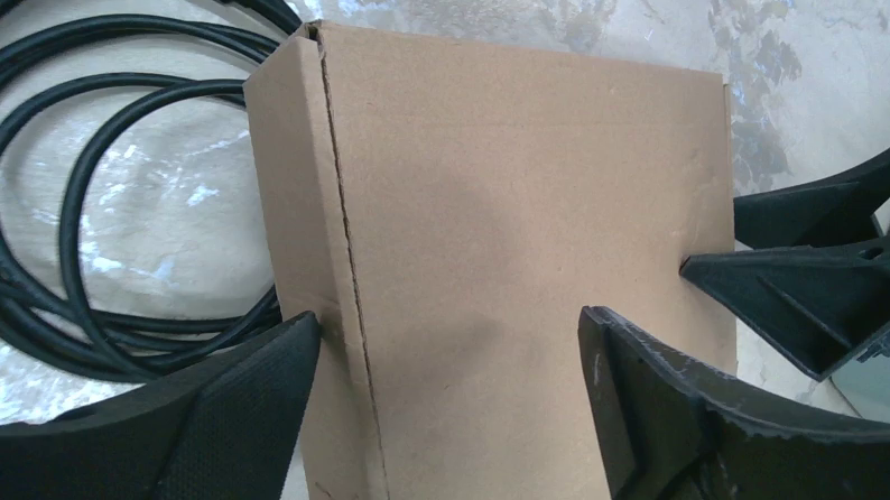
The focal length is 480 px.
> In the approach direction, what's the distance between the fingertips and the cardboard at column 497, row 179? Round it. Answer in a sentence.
Along the gripper's pointing direction, the cardboard at column 497, row 179 lies ahead of the fingertips by 2 in.
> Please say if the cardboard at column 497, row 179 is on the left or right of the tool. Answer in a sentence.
From the hand's current position, the cardboard at column 497, row 179 is to the right.
